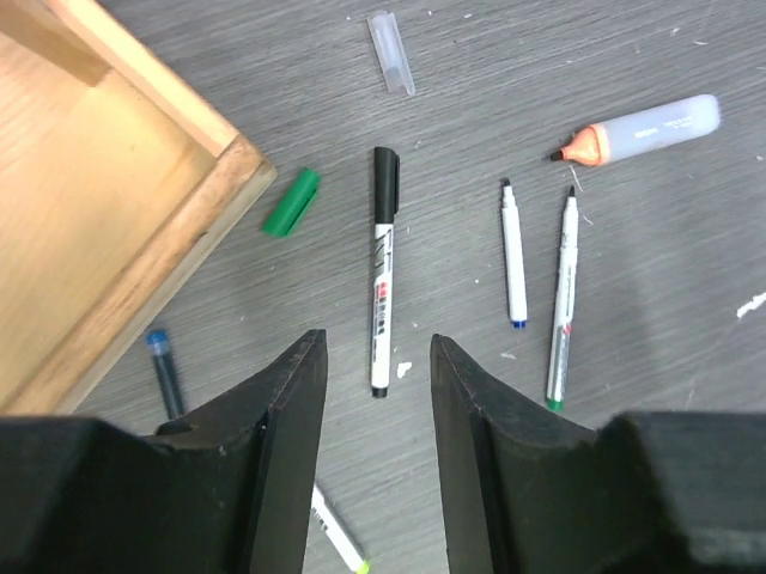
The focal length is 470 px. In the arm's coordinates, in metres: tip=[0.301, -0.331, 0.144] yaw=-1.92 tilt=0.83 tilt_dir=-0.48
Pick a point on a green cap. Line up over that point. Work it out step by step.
Green cap: at (291, 209)
Spot straight below the gripper: (349, 305)
Offset right in the image ≈ -0.032 m
Offset up in the image ≈ 0.053 m
Image right, in the arm's axes = (cos(yaw), sin(yaw)) = (cos(-1.92), sin(-1.92)) = (-0.342, -0.940)
Image up, in the arm's axes = (-sin(yaw), cos(yaw)) = (0.940, -0.342)
Move = offset right × image right + offset up × image up = -0.032 × (-0.342, -0.940) + 0.053 × (0.940, -0.342) = (0.061, 0.012) m
New position = tip + move = (0.301, -0.331) + (0.061, 0.012) = (0.362, -0.319) m
Distance to move = √(0.061² + 0.012²) = 0.062 m
Lined up already (within 0.02 m)? 0.062 ≥ 0.02, so no
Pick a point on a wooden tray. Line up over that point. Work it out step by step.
Wooden tray: at (126, 178)
Spot straight below the gripper: (349, 305)
Offset right in the image ≈ -0.117 m
Offset up in the image ≈ 0.068 m
Image right, in the arm's axes = (cos(yaw), sin(yaw)) = (cos(-1.92), sin(-1.92)) = (-0.342, -0.940)
Image up, in the arm's axes = (-sin(yaw), cos(yaw)) = (0.940, -0.342)
Move = offset right × image right + offset up × image up = -0.117 × (-0.342, -0.940) + 0.068 × (0.940, -0.342) = (0.104, 0.087) m
New position = tip + move = (0.301, -0.331) + (0.104, 0.087) = (0.405, -0.244) m
Distance to move = √(0.104² + 0.087²) = 0.136 m
Lined up already (within 0.02 m)? 0.136 ≥ 0.02, so no
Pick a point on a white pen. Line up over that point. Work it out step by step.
White pen: at (511, 227)
Spot straight below the gripper: (349, 305)
Offset right in the image ≈ 0.093 m
Offset up in the image ≈ 0.046 m
Image right, in the arm's axes = (cos(yaw), sin(yaw)) = (cos(-1.92), sin(-1.92)) = (-0.342, -0.940)
Image up, in the arm's axes = (-sin(yaw), cos(yaw)) = (0.940, -0.342)
Move = offset right × image right + offset up × image up = 0.093 × (-0.342, -0.940) + 0.046 × (0.940, -0.342) = (0.011, -0.103) m
New position = tip + move = (0.301, -0.331) + (0.011, -0.103) = (0.312, -0.434) m
Distance to move = √(0.011² + (-0.103)²) = 0.104 m
Lined up already (within 0.02 m)? 0.104 ≥ 0.02, so no
